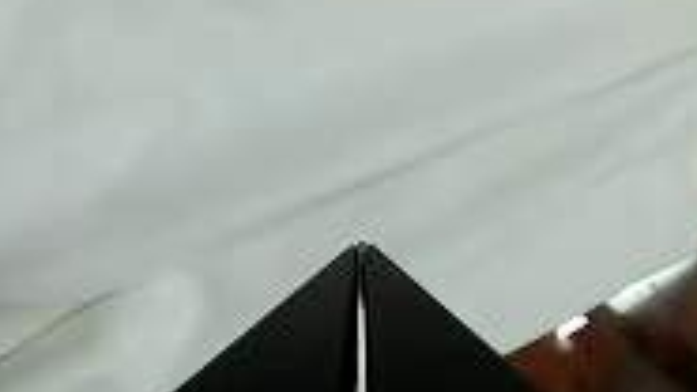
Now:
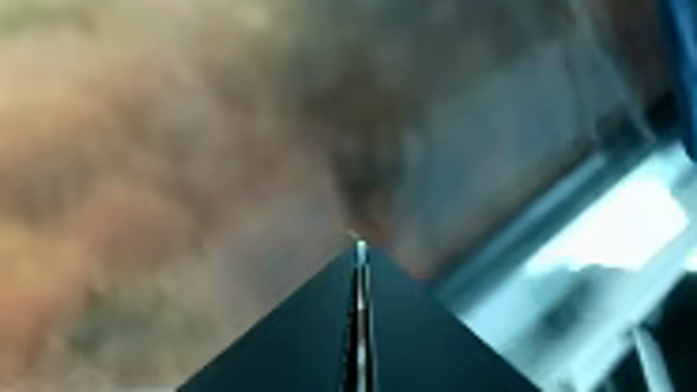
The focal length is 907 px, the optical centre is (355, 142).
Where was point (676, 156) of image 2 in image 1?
out of view
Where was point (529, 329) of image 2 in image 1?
out of view
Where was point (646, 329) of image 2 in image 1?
out of view
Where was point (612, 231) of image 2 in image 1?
out of view
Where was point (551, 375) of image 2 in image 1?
out of view
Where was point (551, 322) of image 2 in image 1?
out of view
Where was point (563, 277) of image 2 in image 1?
out of view
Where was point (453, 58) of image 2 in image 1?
out of view
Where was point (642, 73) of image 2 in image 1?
out of view
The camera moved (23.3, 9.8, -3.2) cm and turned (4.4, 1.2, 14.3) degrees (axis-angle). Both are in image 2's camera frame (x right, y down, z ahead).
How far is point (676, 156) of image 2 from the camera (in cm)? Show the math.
In image 1: out of view, so can't triangulate
Depth ≈ 79.4 cm
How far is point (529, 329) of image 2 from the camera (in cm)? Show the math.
In image 1: out of view, so can't triangulate
Depth ≈ 65.9 cm
